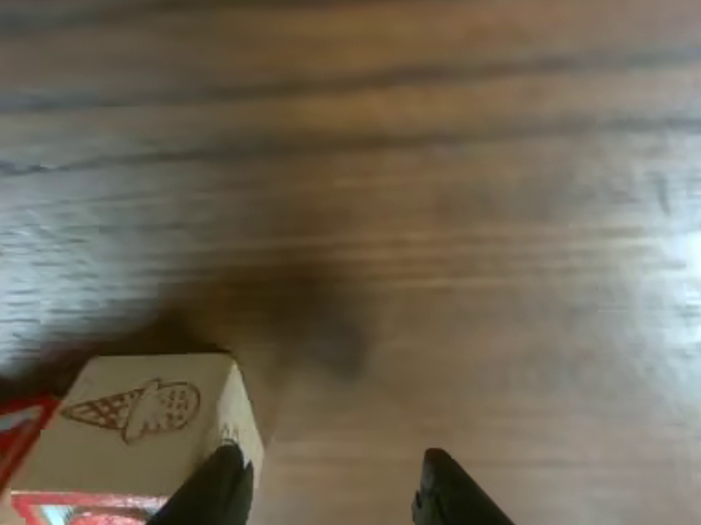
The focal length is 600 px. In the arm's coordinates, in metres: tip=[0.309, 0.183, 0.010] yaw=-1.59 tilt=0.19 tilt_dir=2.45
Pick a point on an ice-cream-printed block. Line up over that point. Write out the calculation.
Ice-cream-printed block: at (160, 412)
Going straight down, the gripper lands at: (341, 384)
Error right in the image: about -0.030 m
Error up in the image: about 0.002 m
Image right, in the arm's axes = (cos(yaw), sin(yaw)) = (cos(-1.59), sin(-1.59)) = (-0.019, -1.000)
Image up, in the arm's axes = (-sin(yaw), cos(yaw)) = (1.000, -0.019)
Move = error right * image right + error up * image up = -0.030 * (-0.019, -1.000) + 0.002 * (1.000, -0.019) = (0.003, 0.030) m
Target = tip + move = (0.309, 0.183) + (0.003, 0.030) = (0.312, 0.213) m
Distance to move = sqrt(0.003^2 + 0.030^2) = 0.030 m
Lined up already (within 0.02 m)? 0.030 >= 0.02, so no
